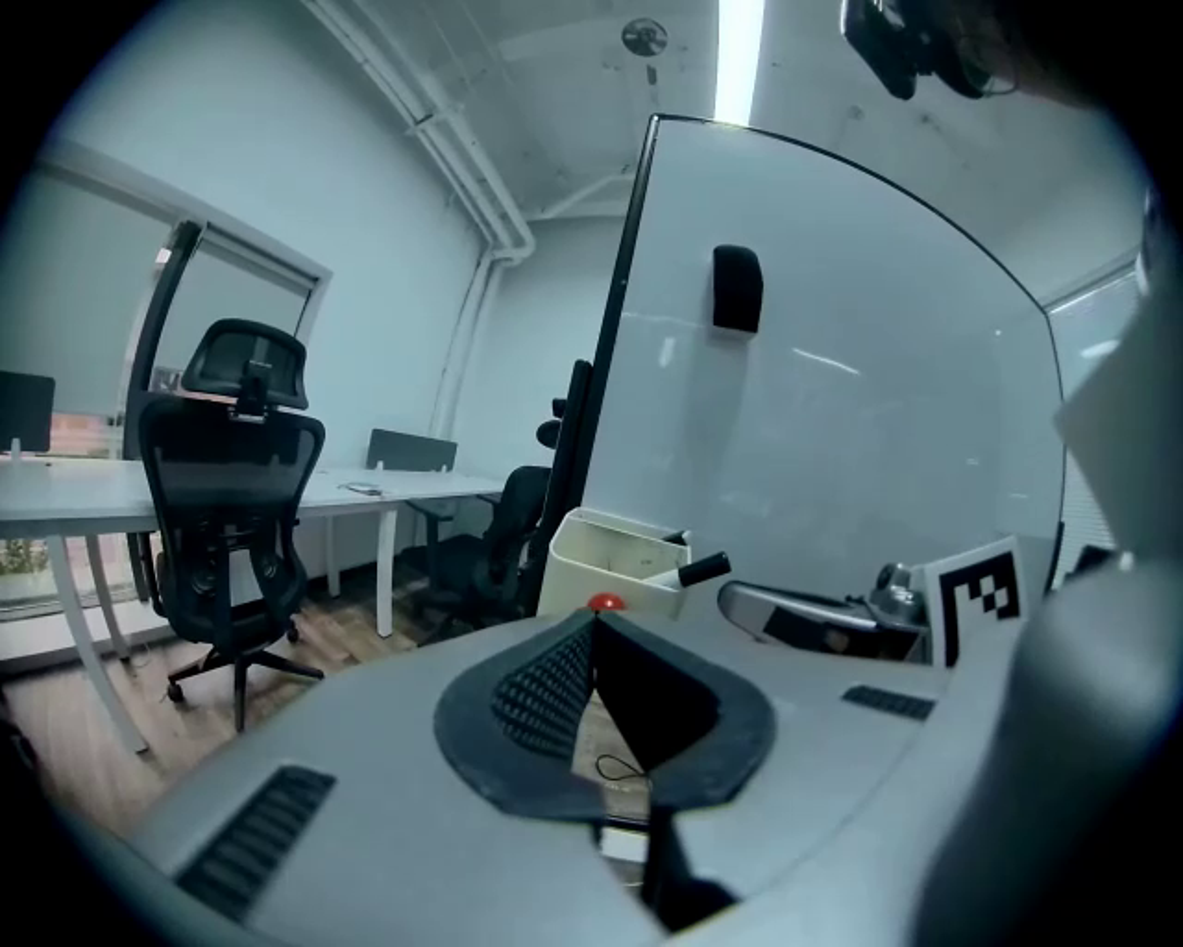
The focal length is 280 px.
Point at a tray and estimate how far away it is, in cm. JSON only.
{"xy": [603, 552], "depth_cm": 26.1}
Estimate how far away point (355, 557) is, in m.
1.473
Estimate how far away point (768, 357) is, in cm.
27.8
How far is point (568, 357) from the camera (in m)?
2.011
